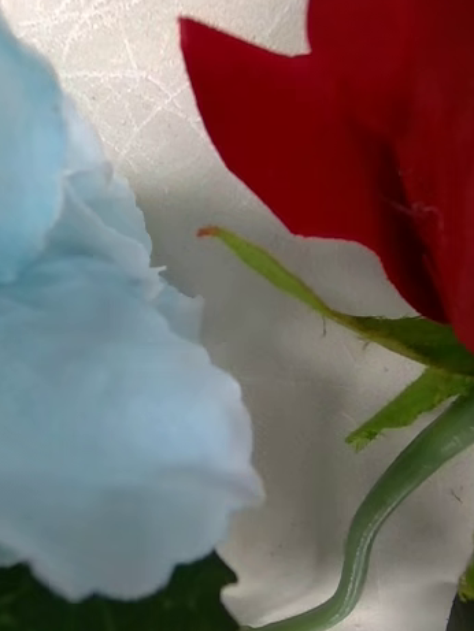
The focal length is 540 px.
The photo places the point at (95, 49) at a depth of 3.3 in.
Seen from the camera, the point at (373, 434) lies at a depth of 3.7 in.
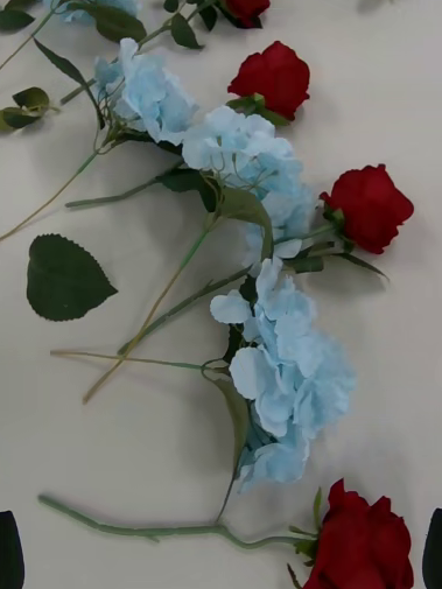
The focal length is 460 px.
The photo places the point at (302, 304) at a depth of 13.1 in.
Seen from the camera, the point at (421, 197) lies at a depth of 18.8 in.
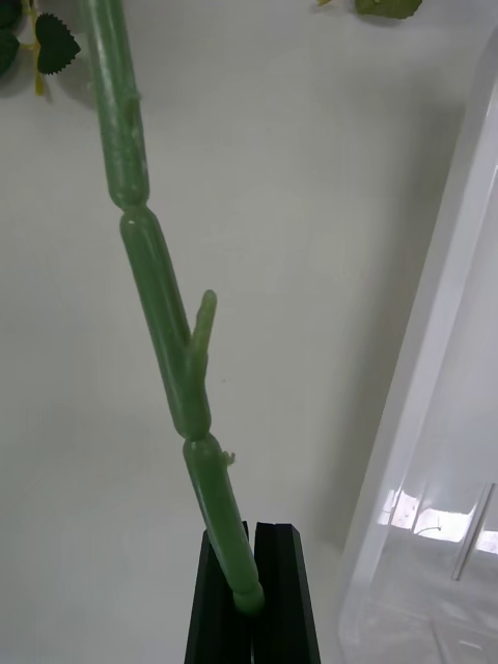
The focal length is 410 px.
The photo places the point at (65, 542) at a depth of 13.0 in.
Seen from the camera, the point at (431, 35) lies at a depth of 8.1 in.
